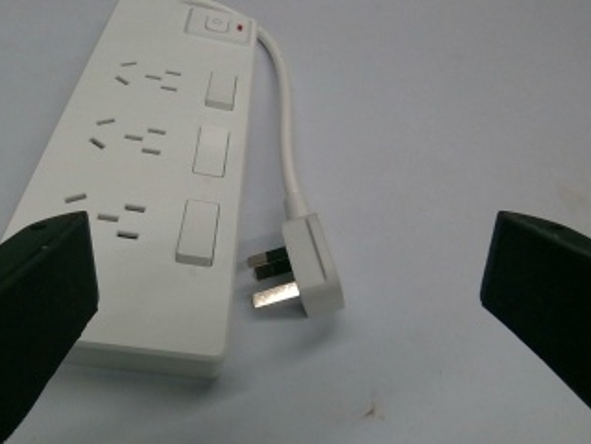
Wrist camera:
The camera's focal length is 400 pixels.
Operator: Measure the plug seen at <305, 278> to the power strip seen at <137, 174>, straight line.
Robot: 8.2 centimeters
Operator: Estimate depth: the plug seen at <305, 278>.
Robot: 15.1 centimeters
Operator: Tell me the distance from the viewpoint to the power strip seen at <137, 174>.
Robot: 16.4 centimeters
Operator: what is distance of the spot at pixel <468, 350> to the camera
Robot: 19.0 centimeters
